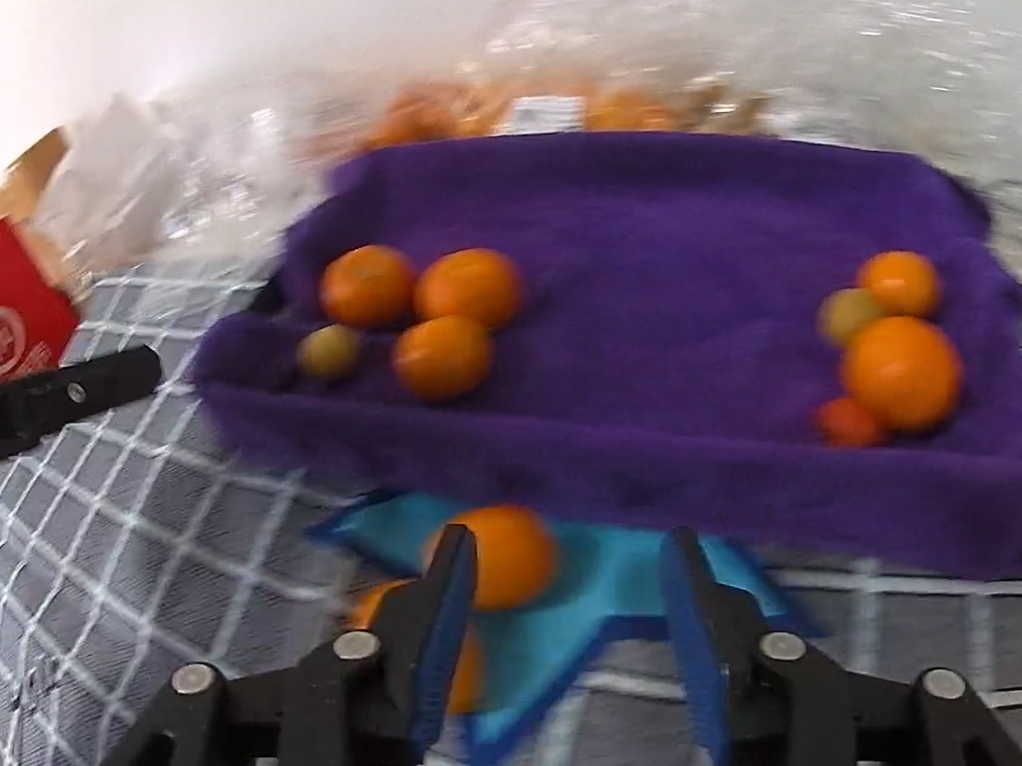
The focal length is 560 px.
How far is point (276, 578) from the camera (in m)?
0.174
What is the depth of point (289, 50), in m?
0.429
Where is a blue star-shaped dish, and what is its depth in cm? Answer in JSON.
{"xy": [610, 581], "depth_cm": 16.4}
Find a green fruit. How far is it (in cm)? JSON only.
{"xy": [327, 351], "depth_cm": 21.6}
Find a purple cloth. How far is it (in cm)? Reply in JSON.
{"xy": [647, 256], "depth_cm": 25.5}
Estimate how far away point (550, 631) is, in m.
0.156
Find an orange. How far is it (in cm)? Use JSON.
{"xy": [507, 554], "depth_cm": 14.9}
